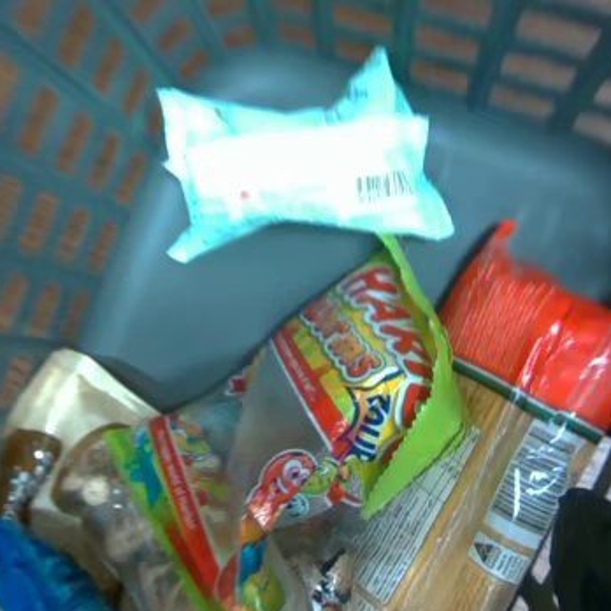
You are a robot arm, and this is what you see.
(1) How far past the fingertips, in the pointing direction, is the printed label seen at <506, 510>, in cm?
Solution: 8.4 cm or so.
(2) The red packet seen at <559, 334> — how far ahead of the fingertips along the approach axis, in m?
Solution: About 0.110 m, forward only.
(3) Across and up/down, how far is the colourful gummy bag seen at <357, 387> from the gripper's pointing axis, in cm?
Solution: It's 4.0 cm to the right and 3.8 cm down in the gripper's frame.
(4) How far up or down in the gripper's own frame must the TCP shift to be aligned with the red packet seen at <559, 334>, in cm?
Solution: For the arm to point straight at the red packet seen at <559, 334>, its up/down shift in the gripper's own frame is 2.3 cm down.
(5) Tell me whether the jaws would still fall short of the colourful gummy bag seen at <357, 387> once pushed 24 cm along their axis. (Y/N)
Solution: N
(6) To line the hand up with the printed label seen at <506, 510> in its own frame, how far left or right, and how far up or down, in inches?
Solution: In gripper coordinates, pointing the fingers straight at the printed label seen at <506, 510> calls for a shift of 3.8 in to the right and 3.2 in down.
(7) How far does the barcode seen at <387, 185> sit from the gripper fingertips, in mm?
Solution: approx 169 mm
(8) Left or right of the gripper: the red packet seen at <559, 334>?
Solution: Going by the photo, right.
